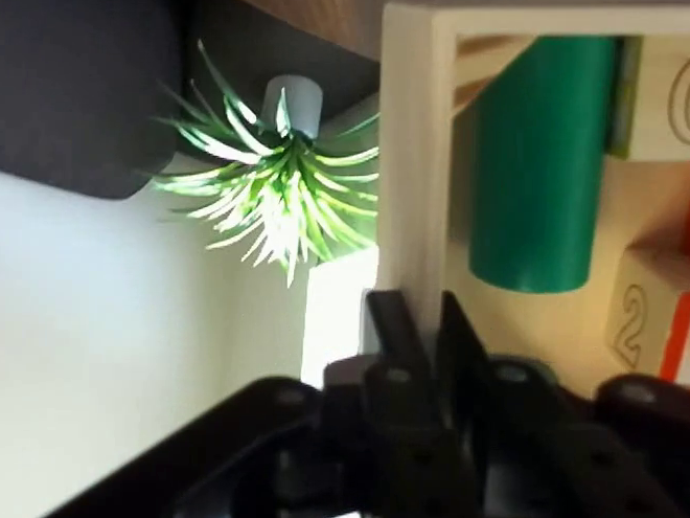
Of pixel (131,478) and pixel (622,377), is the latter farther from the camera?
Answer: Yes.
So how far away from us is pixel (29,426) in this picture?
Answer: 1265 mm.
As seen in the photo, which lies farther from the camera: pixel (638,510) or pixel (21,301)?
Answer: Pixel (21,301).
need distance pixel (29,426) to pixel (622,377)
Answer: 1302 mm.
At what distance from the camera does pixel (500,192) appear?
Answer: 189 mm.
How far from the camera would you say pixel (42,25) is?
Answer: 1107 mm.
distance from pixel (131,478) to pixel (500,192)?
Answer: 119 mm.
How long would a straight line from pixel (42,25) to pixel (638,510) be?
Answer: 1188 mm.
